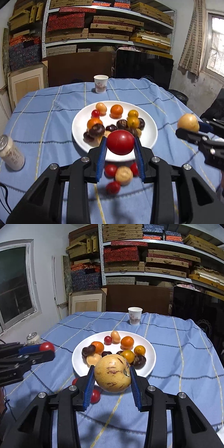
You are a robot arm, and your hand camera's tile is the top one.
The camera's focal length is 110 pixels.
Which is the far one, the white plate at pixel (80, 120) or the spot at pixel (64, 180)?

the white plate at pixel (80, 120)

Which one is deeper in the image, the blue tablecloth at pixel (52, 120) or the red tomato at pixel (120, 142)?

the blue tablecloth

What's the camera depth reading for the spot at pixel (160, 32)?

roughly 1345 mm

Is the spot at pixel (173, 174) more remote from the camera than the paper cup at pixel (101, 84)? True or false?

false

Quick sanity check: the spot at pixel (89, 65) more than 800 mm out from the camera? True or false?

true

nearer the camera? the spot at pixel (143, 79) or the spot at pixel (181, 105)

the spot at pixel (181, 105)

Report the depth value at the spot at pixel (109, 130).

roughly 292 mm

